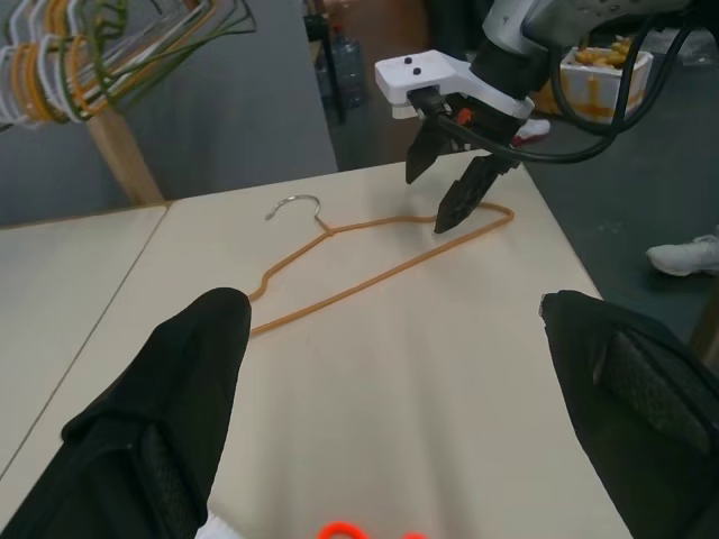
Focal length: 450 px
Query: camera distance: point (291, 394) less than point (500, 521)?
Result: no
Query: camera distance: point (214, 402) less than point (55, 401)?
Result: yes
Query: camera distance: point (155, 43) less than point (70, 356)?
Result: no
Query: camera to point (608, 413) distance pls
Result: roughly 2.9 in
